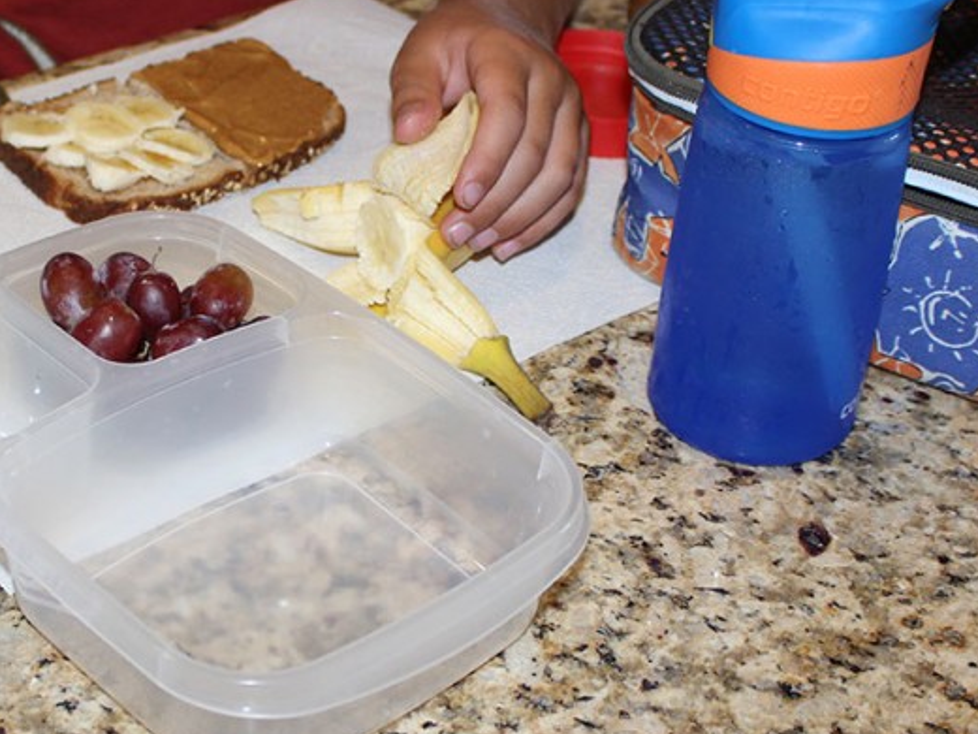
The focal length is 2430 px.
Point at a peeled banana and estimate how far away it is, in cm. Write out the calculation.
Location: (407, 251)
Edge pixels: (358, 181), (531, 416)
Size in the image = √((531 - 358)² + (416 - 181)²) = 292 px
Real size ≈ 9.4 cm
Depth = focal length × real size / size in the image = 2430 × 9.4 / 292 = 78.2 cm
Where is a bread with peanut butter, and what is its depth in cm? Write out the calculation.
Location: (170, 132)
Edge pixels: (0, 159), (339, 104)
Size in the image = √((339 - 0)² + (159 - 104)²) = 343 px
Real size ≈ 12.0 cm
Depth = focal length × real size / size in the image = 2430 × 12.0 / 343 = 85.0 cm
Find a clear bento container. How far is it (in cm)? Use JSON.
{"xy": [222, 495], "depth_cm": 67.7}
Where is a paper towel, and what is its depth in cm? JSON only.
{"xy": [2, 215], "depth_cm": 82.5}
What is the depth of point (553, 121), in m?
0.820
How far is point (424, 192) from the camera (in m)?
0.798
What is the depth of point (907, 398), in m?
0.751
